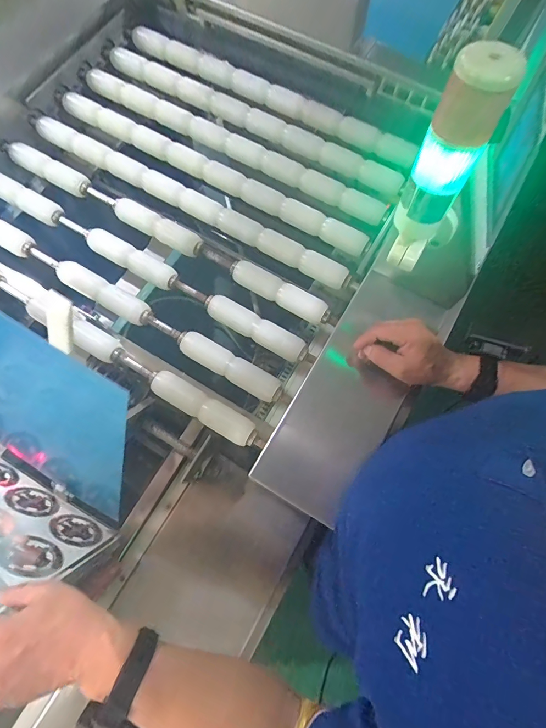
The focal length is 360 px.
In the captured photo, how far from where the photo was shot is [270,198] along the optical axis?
2.269 feet

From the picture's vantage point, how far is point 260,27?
70.3cm

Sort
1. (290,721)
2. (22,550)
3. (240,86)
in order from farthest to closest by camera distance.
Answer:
(240,86) → (22,550) → (290,721)

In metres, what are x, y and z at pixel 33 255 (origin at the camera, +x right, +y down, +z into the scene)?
(-0.433, -0.197, 0.653)

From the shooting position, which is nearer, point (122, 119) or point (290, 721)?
point (290, 721)

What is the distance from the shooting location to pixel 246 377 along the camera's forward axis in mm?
587

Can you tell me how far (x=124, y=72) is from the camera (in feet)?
2.660

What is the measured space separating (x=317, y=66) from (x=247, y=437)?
0.722 meters

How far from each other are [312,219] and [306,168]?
102 mm

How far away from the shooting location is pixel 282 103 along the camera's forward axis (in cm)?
78.2

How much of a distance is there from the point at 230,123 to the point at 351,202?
1.072 feet

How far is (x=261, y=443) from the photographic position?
0.569 metres

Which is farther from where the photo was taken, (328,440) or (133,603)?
(328,440)

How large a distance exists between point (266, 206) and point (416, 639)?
68.2 cm

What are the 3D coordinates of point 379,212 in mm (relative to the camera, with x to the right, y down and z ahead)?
(206, -293, 698)

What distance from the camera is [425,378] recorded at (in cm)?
46.5

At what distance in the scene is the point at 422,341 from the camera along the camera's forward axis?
0.458 meters

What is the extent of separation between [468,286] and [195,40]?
32.93 inches

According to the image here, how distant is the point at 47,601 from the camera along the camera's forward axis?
0.362 metres

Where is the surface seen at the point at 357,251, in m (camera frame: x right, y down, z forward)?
(0.161, -0.214, 0.686)

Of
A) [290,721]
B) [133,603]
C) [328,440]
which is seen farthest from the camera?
[328,440]

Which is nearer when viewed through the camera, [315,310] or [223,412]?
[223,412]

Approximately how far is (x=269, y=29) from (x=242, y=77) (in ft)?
0.317
